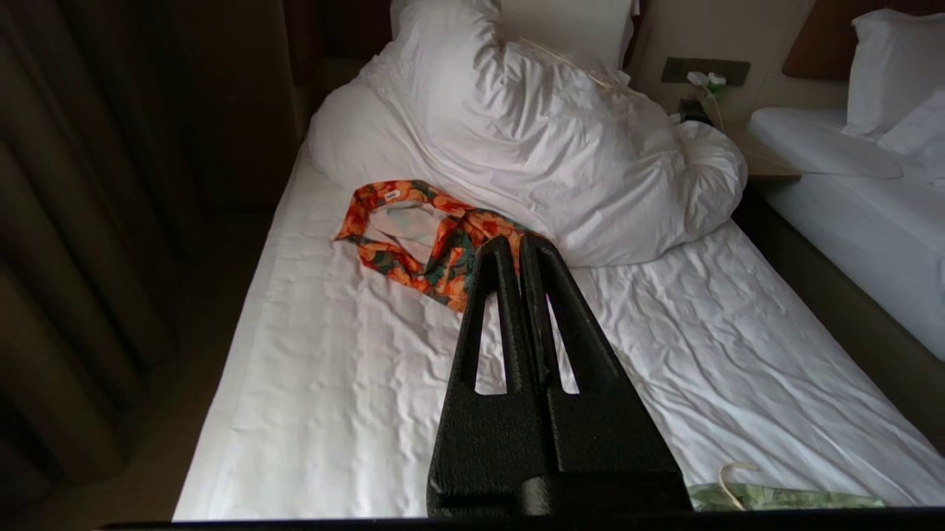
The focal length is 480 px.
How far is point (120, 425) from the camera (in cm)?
128.0
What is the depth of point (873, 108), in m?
1.699
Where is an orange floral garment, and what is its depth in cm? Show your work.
Location: (470, 226)
Edge pixels: (408, 285), (452, 197)
Size in pixels = √((452 - 408)² + (285 - 197)²) = 98 px
True size ≈ 20.5 cm
Distance = focal length · true size / size in pixels = 480 · 20.5 / 98 = 100.4 cm
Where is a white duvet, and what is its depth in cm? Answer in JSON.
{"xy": [470, 113], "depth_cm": 96.7}
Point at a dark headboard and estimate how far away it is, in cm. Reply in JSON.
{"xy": [825, 45], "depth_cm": 180.2}
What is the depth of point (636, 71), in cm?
182.1
